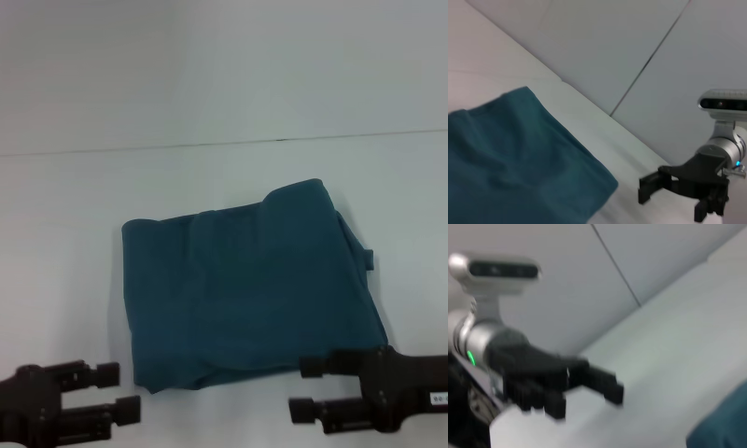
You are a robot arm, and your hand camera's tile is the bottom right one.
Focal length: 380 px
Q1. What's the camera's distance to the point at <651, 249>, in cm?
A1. 88.1

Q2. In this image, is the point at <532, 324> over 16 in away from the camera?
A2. yep

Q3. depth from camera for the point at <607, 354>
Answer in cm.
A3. 73.4

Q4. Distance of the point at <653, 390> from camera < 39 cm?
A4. nope

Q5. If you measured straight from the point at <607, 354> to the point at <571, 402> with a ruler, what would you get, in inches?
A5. 5.5

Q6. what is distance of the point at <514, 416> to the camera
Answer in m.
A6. 0.748

